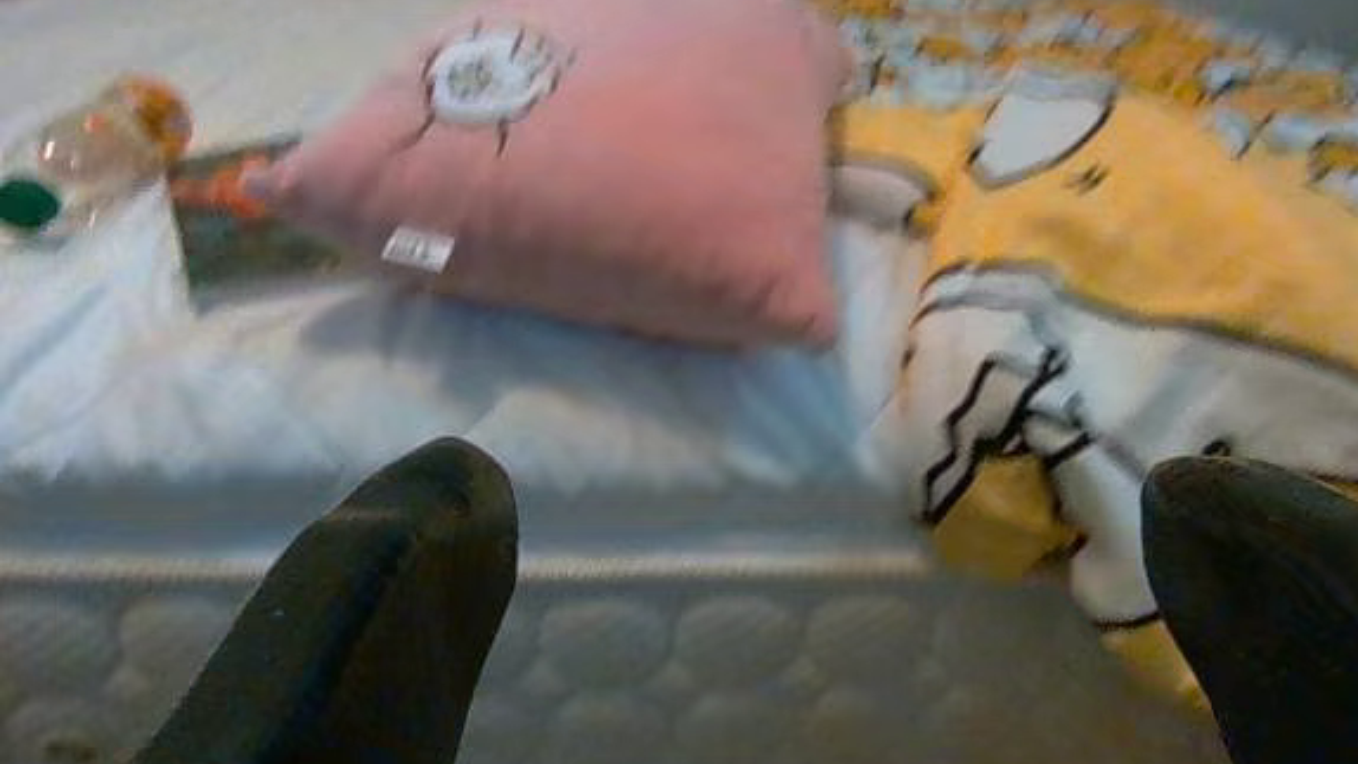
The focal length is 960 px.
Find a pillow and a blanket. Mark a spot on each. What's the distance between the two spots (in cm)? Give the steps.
Pillow: pixel (597, 152), depth ≈ 42.1 cm
Blanket: pixel (1217, 240), depth ≈ 46.1 cm
Difference in the image plane ≈ 29.5 cm
Depth difference = 46.1 - 42.1 = 4.0 cm
Distance = √(difference in the image plane² + depth difference²) = √(29.5² + 4.0²) = 29.8 cm
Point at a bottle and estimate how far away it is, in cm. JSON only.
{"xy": [112, 145], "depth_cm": 59.9}
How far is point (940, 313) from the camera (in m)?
0.471
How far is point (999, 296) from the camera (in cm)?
47.0
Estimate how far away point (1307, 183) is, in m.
0.669
